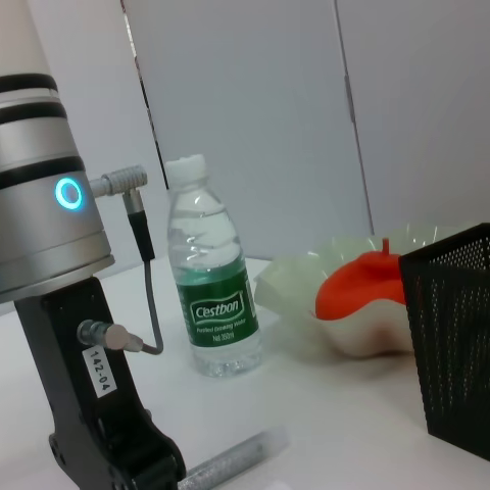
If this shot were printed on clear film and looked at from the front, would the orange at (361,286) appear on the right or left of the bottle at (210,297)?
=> right
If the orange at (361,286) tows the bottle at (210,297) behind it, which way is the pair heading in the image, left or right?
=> right
